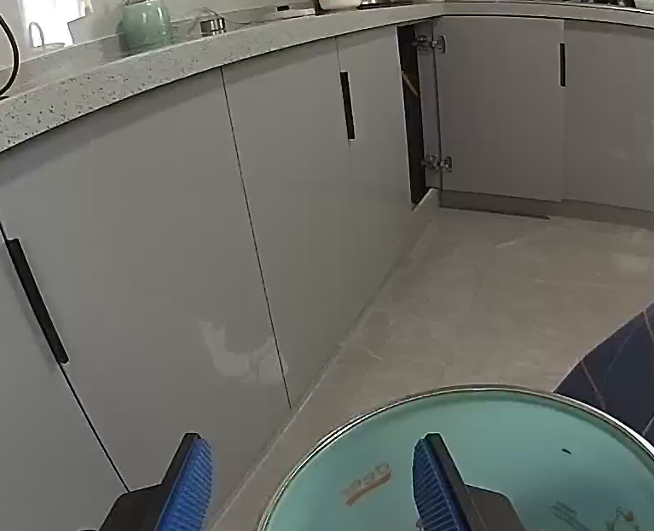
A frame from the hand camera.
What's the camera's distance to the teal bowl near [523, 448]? Approx. 11.7 inches
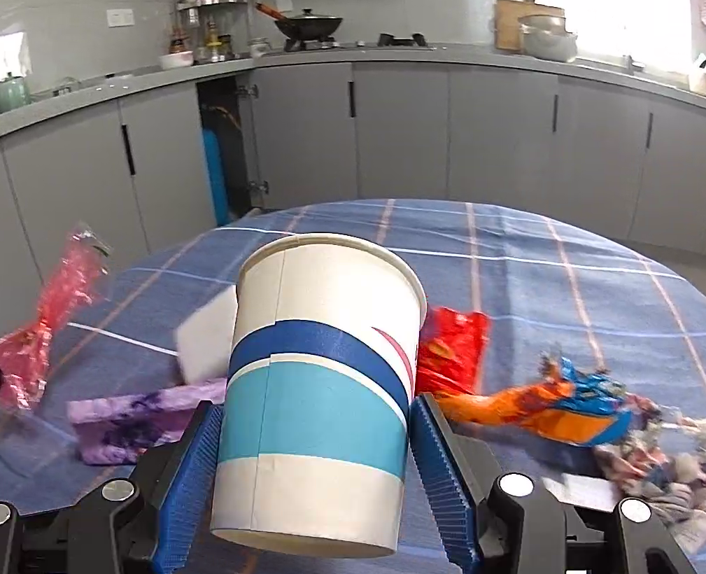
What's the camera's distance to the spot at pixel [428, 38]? Approx. 74.6 inches
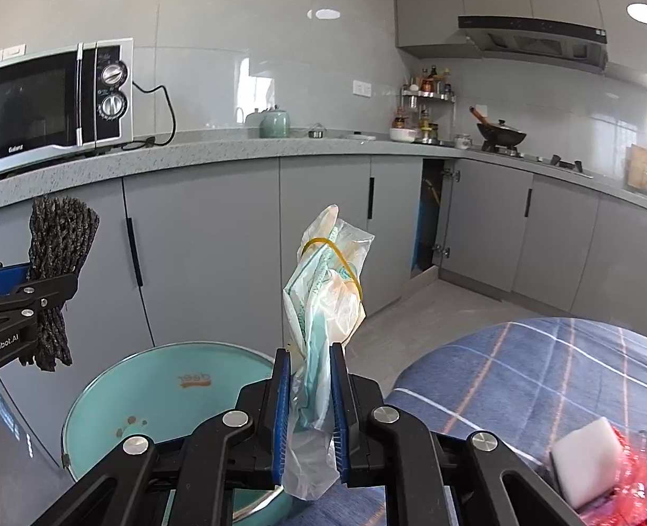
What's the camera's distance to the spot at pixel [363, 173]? Approx. 41.3 inches
